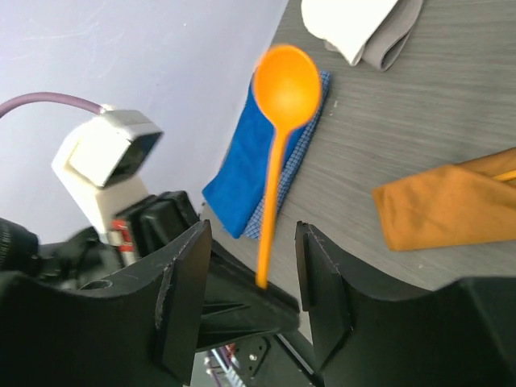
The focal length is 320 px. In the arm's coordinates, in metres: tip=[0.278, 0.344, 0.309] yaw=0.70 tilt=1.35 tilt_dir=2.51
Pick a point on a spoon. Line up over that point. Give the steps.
Spoon: at (285, 81)
Spot straight below the gripper: (452, 279)
Error right in the picture ~ 0.015 m (as if seen from straight overhead; perspective puts the point's pixel left of the landing spot)
Error up in the picture ~ 0.084 m
Picture right, in the arm's axes = (cos(yaw), sin(yaw)) = (cos(0.70), sin(0.70)) = (0.765, 0.644)
Picture up, in the arm's axes = (-sin(yaw), cos(yaw)) = (-0.644, 0.765)
Move = error right * picture right + error up * picture up = 0.015 * (0.765, 0.644) + 0.084 * (-0.644, 0.765) = (-0.043, 0.074) m
Target = tip + move = (0.278, 0.344) + (-0.043, 0.074) = (0.235, 0.418) m
Distance to move = sqrt((-0.043)**2 + 0.074**2) = 0.086 m
Lined up before the move (within 0.02 m)? 0.086 >= 0.02, so no
